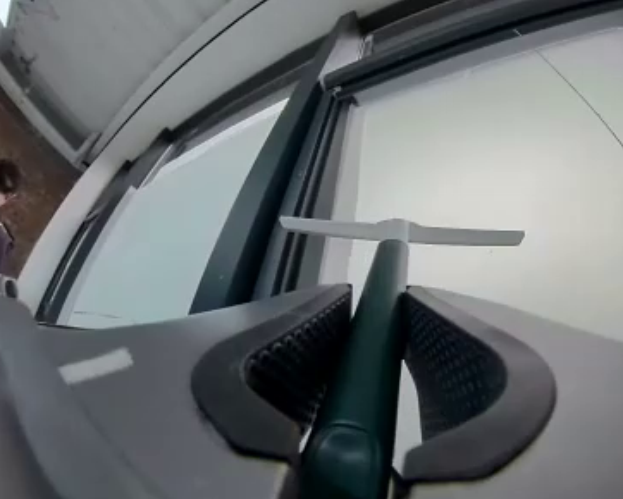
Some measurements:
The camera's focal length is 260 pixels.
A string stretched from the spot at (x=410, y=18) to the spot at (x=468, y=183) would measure 96.7 cm.
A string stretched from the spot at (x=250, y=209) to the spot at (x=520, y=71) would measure 53.8 cm.
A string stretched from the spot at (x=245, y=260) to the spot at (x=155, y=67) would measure 221.3 cm.
